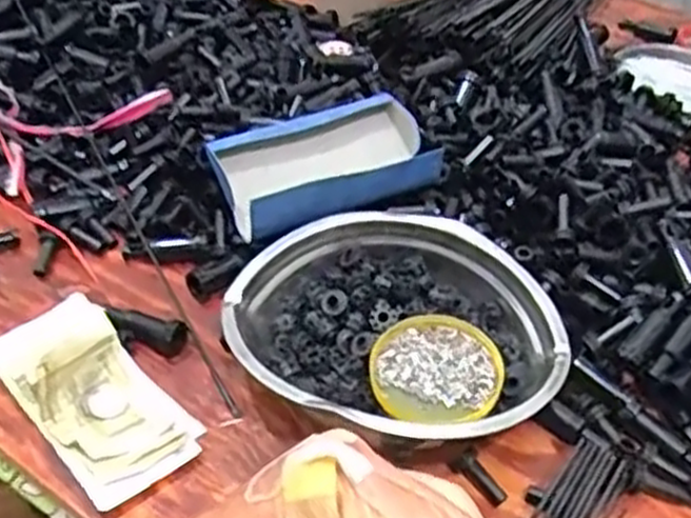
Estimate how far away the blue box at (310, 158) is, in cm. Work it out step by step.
Opposite edges: (233, 221), (443, 151)
Actual size ≈ 17.3 cm
Size in the image = sqrt((443 - 233)^2 + (221 - 151)^2) = 221 px
Focal length ≈ 820 px
Distance = focal length * actual size / size in the image = 820 * 17.3 / 221 = 64.2 cm
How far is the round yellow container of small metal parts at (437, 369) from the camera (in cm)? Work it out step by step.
Opposite edges: (368, 370), (505, 370)
Actual size ≈ 9.0 cm
Size in the image = 505 - 368 = 137 px
Distance = focal length * actual size / size in the image = 820 * 9.0 / 137 = 53.9 cm
